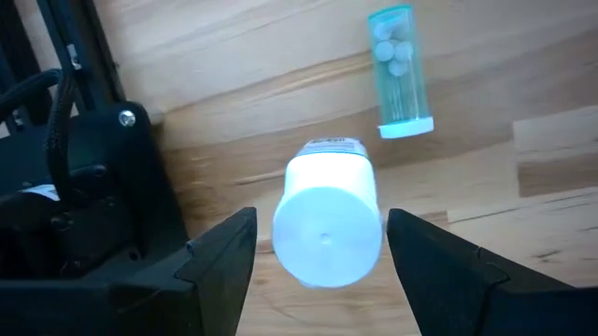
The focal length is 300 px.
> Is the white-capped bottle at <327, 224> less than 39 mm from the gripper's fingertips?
Yep
